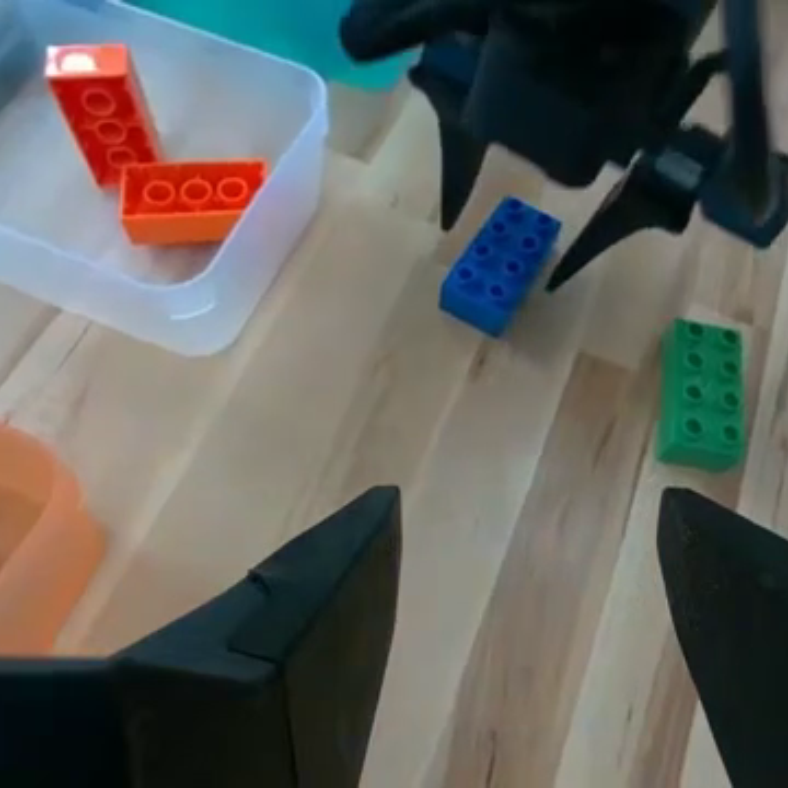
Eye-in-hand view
A horizontal scan of the image sees the orange block at (90, 77) before the small blue studded plastic brick at (504, 259). At which edge, right or left, does the scan finish? Answer: right
Reading the photo row by row from the top, which of the small blue studded plastic brick at (504, 259) or the orange block at (90, 77) would you reach first? Answer: the orange block
Suppose each object is pasted where the other one was. Is the small blue studded plastic brick at (504, 259) now to the right or left of the orange block at (90, 77)? Answer: left
